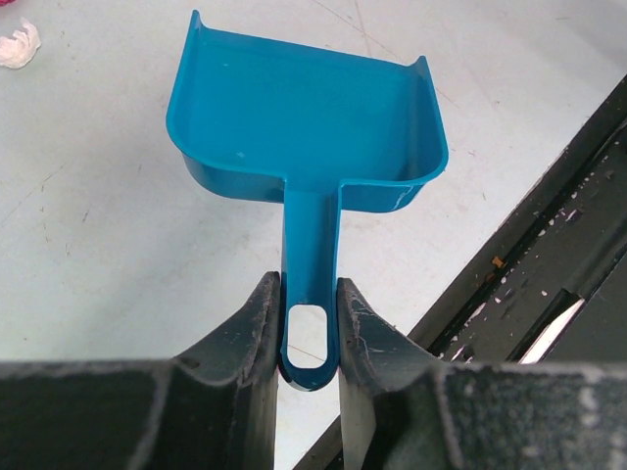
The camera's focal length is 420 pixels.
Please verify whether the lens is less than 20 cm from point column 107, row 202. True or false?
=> False
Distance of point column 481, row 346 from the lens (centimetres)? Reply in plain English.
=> 32.3 cm from the camera.
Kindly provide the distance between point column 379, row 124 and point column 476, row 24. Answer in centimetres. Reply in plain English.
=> I'd say 27.5 cm.
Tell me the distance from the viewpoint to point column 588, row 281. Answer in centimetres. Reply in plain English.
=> Estimated at 33.5 cm.
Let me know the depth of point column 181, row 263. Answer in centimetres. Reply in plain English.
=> 34.2 cm, roughly.
